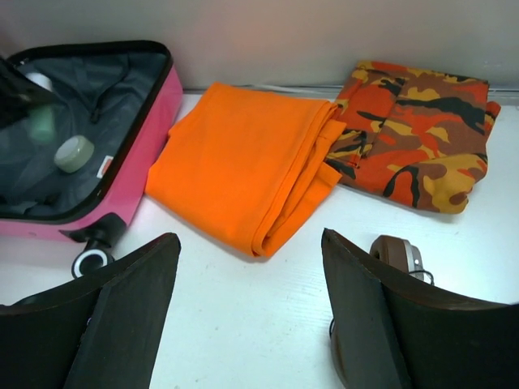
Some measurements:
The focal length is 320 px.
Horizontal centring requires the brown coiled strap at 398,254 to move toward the left.
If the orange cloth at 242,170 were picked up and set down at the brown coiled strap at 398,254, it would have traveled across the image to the right.
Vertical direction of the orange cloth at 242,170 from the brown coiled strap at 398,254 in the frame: up
